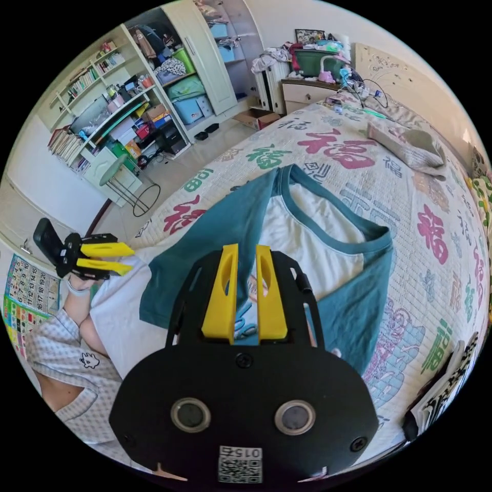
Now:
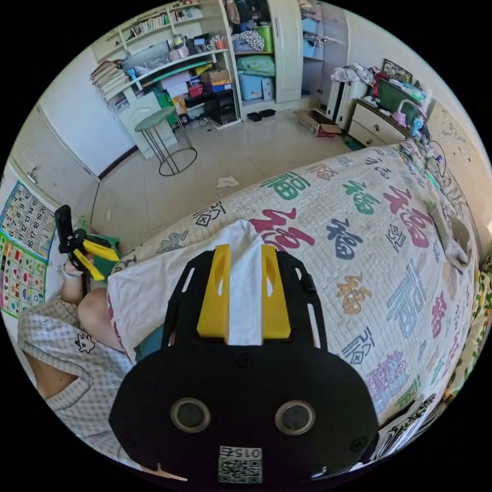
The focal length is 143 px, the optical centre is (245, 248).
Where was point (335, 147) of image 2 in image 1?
hidden
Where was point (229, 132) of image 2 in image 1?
[184, 158]
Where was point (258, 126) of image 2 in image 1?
[208, 143]
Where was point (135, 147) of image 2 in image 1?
[108, 200]
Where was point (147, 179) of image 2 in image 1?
[125, 224]
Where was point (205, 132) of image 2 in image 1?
[163, 166]
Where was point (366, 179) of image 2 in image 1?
[276, 140]
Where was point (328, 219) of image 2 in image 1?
[227, 189]
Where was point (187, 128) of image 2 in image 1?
[148, 167]
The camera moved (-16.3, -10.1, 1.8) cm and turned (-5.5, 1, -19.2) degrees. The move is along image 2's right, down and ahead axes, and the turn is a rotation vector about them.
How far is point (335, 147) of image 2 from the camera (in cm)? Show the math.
In image 1: hidden, so can't triangulate
Estimated depth ≈ 98.9 cm
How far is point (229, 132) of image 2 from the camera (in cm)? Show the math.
In image 1: (184, 158)
Lens distortion: too large to triangulate
Estimated depth ≈ 118.2 cm
